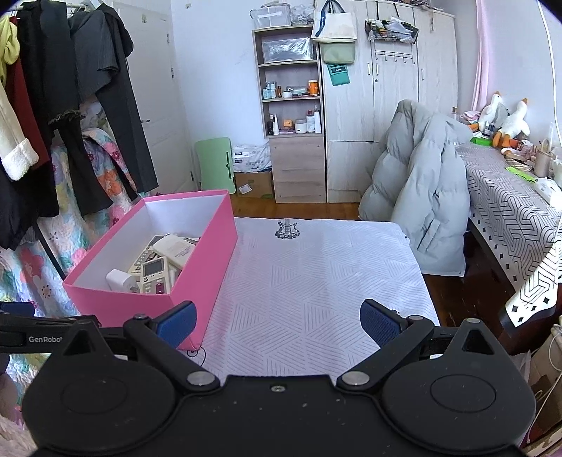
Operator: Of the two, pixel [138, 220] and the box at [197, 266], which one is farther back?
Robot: Pixel [138, 220]
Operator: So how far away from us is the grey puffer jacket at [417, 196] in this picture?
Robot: 29.1 inches
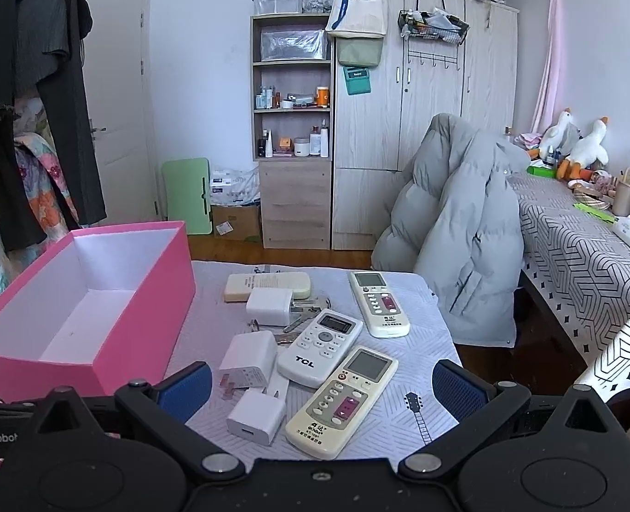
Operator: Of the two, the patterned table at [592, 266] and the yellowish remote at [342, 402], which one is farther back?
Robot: The patterned table
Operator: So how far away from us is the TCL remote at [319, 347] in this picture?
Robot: 13.8 inches
